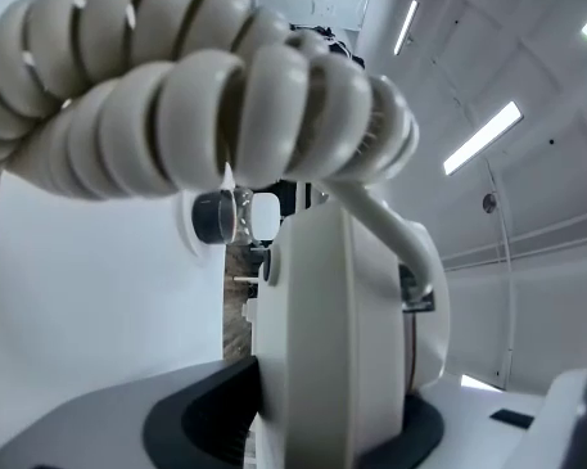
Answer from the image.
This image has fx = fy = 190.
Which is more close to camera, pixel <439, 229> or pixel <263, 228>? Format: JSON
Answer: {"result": "pixel <263, 228>"}
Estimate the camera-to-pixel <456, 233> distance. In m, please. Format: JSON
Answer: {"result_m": 2.69}
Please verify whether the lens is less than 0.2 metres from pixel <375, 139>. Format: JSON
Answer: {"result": true}
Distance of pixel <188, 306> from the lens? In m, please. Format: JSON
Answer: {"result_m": 0.21}
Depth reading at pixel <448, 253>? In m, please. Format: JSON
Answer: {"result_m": 2.82}
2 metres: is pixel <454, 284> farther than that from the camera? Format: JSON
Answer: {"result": true}
